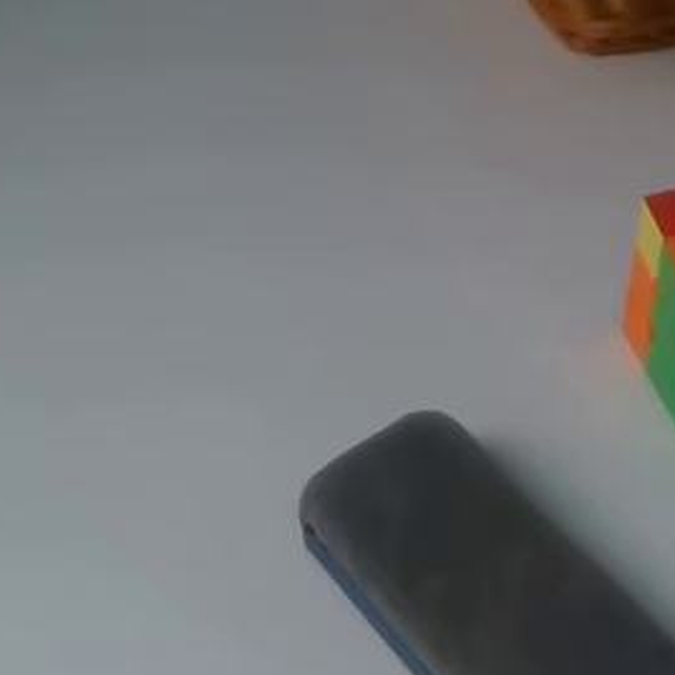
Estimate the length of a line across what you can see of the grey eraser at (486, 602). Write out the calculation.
Real size ~ 5.6 cm
Opposite edges: (409, 668), (567, 534)
Apparent size = sqrt((567 - 409)**2 + (668 - 534)**2) = 207 px
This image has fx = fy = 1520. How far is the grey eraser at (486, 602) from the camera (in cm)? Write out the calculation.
Distance from the camera = focal length * real size / apparent size = 1520 * 5.6 / 207 = 41.1 cm
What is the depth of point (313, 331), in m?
0.505
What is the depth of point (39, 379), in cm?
50.5
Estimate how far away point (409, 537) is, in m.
0.420
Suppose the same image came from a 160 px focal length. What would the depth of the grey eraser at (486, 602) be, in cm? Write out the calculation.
Distance from the camera = focal length * real size / apparent size = 160 * 5.6 / 207 = 4.3 cm
